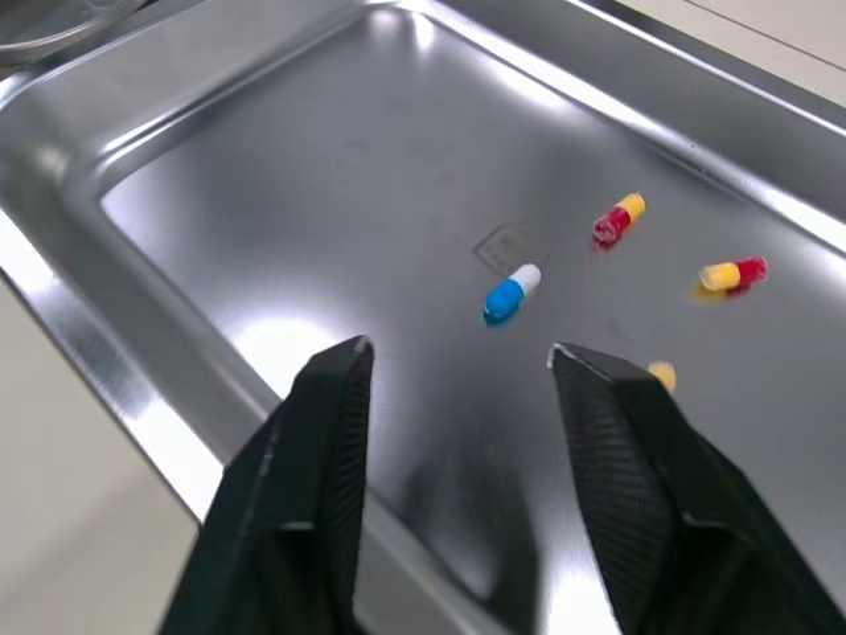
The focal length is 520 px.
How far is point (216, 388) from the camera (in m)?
0.13
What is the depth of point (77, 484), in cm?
12.7
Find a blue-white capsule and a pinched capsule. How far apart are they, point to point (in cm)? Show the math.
Blue-white capsule: pixel (504, 300), depth ≈ 14.9 cm
Pinched capsule: pixel (610, 228), depth ≈ 16.3 cm
Difference across the image ≈ 4.3 cm
Depth difference = 16.3 - 14.9 = 1.4 cm
Distance = sqrt(difference across the image^2 + depth difference^2) = sqrt(4.3^2 + 1.4^2) = 4.5 cm
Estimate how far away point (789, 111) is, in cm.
16.6
